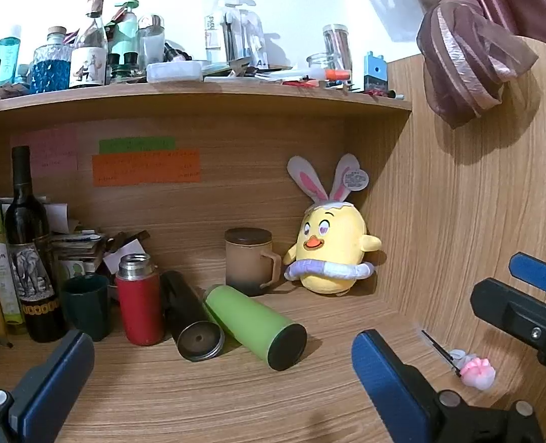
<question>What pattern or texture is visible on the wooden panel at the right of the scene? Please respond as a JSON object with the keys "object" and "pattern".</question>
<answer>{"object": "wooden panel", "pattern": "wood grain"}</answer>
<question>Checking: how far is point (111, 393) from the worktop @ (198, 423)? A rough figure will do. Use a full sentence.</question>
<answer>From point (111, 393) to the worktop @ (198, 423) it is 4 inches.</answer>
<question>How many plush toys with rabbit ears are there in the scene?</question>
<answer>There is one plush toy with rabbit ears.</answer>
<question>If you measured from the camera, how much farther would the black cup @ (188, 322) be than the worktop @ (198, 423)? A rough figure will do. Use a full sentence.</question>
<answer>With the worktop @ (198, 423) set to zero depth, the black cup @ (188, 322) sits at 4 inches.</answer>
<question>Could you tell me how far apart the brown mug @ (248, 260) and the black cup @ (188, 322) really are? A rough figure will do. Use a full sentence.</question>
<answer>The brown mug @ (248, 260) and the black cup @ (188, 322) are 8 inches apart.</answer>
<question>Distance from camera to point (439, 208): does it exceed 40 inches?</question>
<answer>no</answer>
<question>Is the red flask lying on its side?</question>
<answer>No, the red flask is standing upright.</answer>
